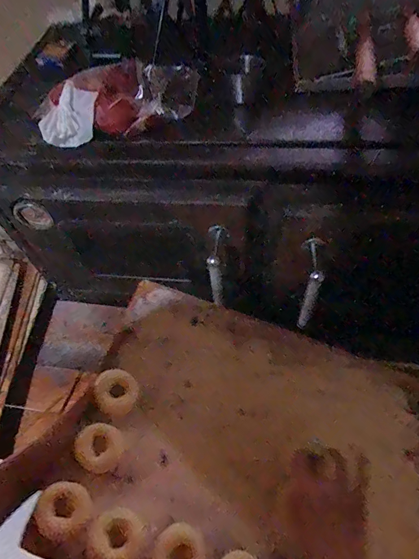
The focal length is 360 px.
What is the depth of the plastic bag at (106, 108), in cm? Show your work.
Edges: (34, 116), (199, 76)
Physical size ~ 31.1 cm
Apparent size = sqrt((199 - 34)**2 + (116 - 76)**2) = 170 px
Depth = focal length * physical size / apparent size = 360 * 31.1 / 170 = 65.9 cm
